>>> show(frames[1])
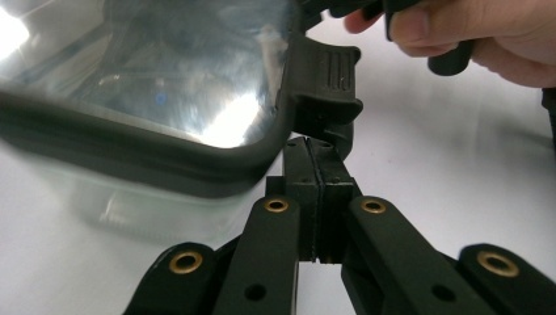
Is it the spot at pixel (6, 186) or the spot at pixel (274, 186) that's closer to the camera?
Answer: the spot at pixel (274, 186)
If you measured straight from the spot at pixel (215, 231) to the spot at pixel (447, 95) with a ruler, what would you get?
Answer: 228 millimeters
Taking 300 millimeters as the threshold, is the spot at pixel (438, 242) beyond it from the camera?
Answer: no
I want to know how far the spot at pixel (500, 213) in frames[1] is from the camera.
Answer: 197 millimeters
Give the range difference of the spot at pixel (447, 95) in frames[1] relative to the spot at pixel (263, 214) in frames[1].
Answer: 175 millimeters
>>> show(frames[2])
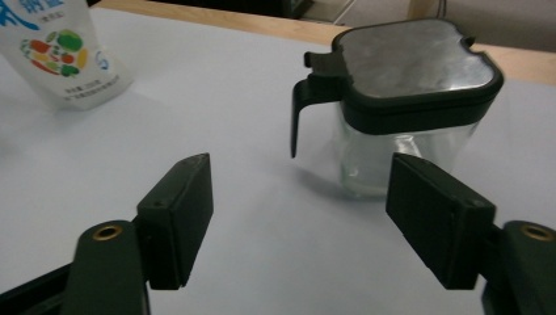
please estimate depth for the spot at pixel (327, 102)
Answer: 154 millimeters
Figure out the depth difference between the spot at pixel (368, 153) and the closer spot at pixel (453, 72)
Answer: 32 millimeters
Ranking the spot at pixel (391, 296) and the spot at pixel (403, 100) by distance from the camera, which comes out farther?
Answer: the spot at pixel (391, 296)
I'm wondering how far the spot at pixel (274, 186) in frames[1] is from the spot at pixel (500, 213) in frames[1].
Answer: 192 millimeters
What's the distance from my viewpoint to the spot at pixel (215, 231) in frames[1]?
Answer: 135 millimeters
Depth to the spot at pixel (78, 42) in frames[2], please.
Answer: 270 millimeters
